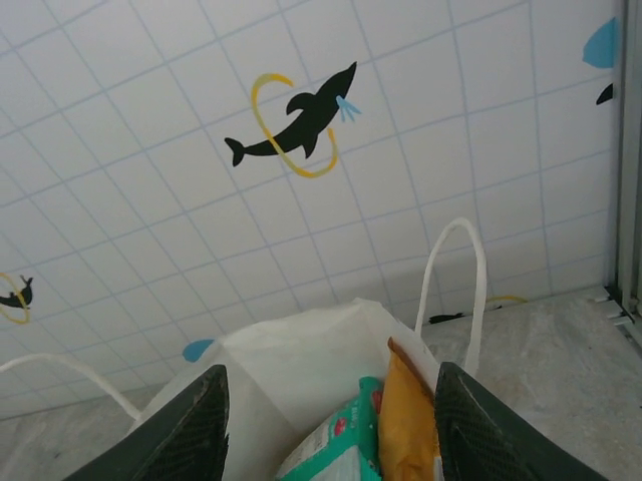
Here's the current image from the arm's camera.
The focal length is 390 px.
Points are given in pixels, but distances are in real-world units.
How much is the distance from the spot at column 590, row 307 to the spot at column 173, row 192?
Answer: 55.7 cm or so.
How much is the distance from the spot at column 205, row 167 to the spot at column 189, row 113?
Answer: 6.6 cm or so.
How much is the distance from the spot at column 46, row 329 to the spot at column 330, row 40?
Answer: 64.0 cm or so.
